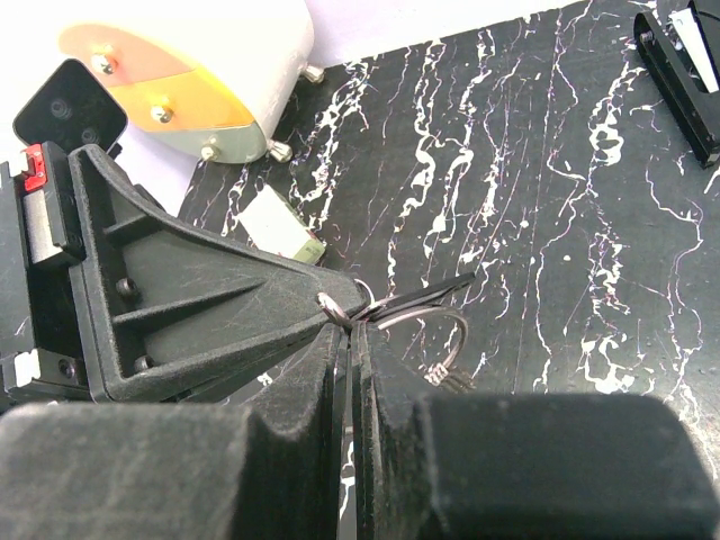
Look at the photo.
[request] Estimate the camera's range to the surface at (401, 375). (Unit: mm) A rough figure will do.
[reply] About 95 mm.
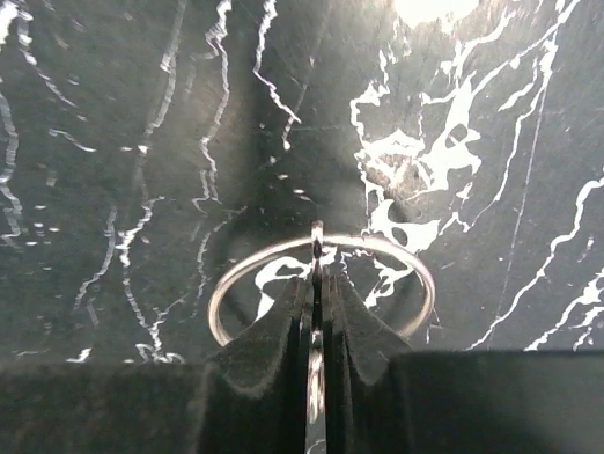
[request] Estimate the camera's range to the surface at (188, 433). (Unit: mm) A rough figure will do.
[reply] About 32 mm.
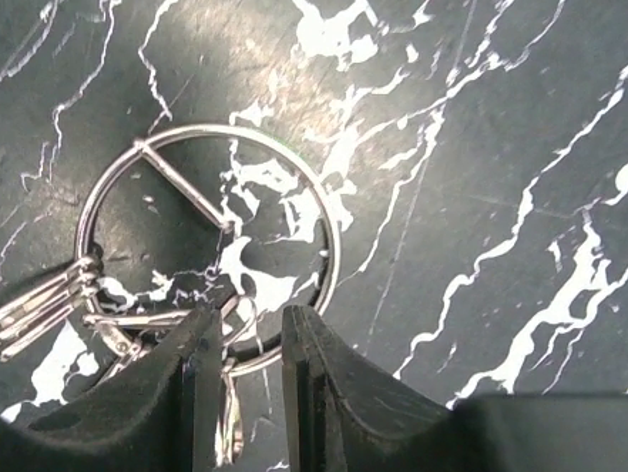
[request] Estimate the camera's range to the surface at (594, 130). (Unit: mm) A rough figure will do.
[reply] About 196 mm.
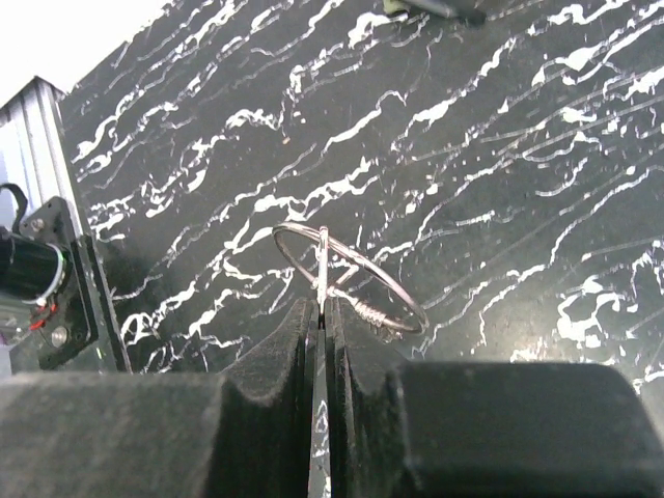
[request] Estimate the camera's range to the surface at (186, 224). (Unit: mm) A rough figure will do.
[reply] About 392 mm.
